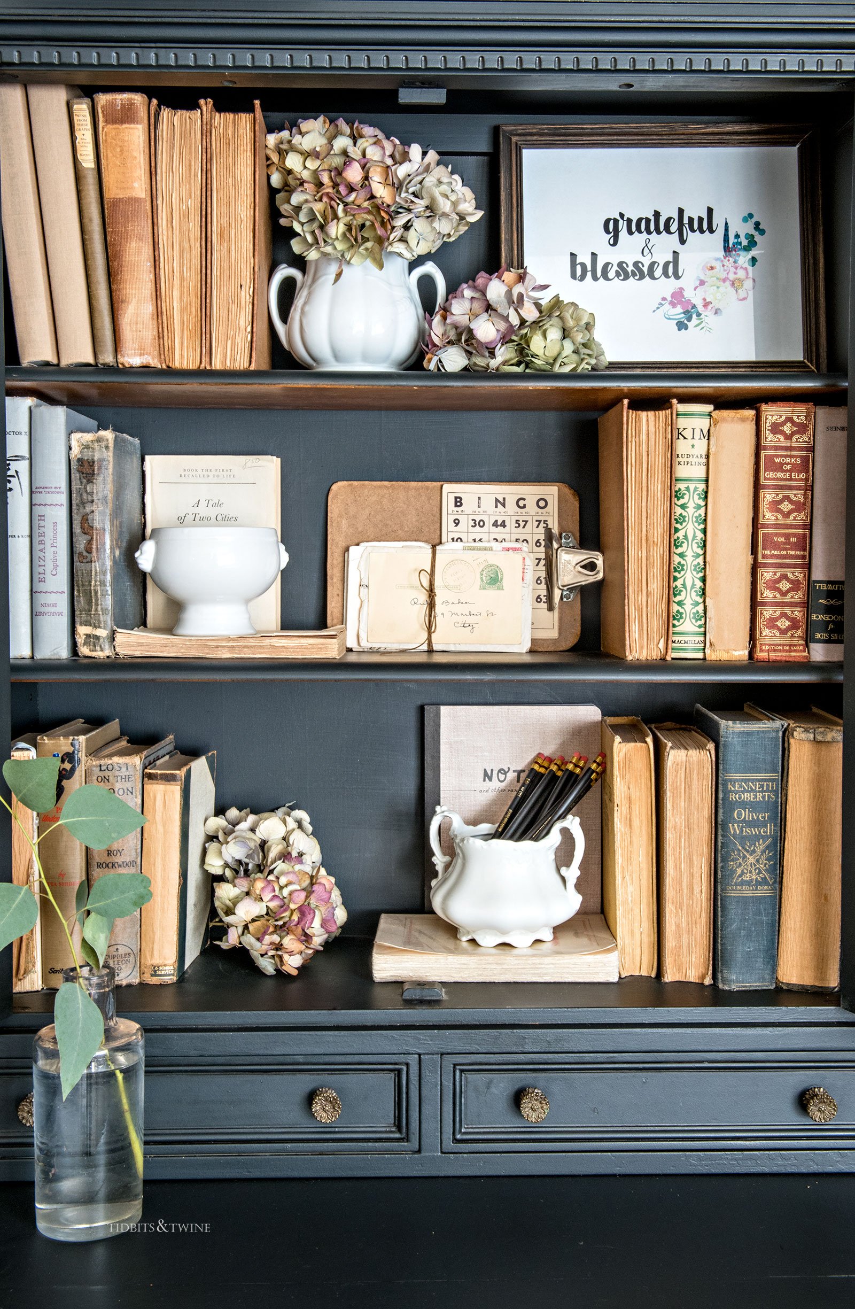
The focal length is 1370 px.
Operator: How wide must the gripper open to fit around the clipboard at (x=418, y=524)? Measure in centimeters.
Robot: approx. 13.9 cm
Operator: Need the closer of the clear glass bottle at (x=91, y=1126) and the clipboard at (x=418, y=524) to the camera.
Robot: the clear glass bottle
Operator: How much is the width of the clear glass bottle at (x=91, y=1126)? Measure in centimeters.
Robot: approx. 7.1 cm
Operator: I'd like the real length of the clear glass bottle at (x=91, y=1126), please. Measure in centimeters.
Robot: approx. 18.3 cm
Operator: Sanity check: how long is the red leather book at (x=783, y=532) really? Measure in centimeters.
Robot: approx. 19.5 cm
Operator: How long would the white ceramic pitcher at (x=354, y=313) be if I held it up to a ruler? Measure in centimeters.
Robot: approx. 12.7 cm
